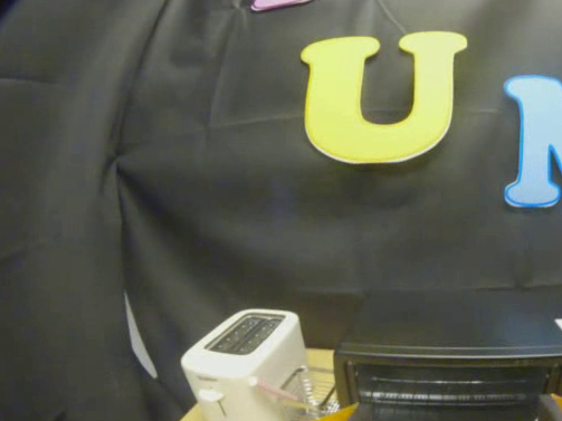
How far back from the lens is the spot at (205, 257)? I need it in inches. 34.6 inches
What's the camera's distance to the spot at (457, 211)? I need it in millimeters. 633 millimeters
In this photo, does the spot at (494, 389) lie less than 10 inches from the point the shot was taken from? no
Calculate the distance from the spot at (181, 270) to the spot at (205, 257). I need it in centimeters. 8.6 centimeters
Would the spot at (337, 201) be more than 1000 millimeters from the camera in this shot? no
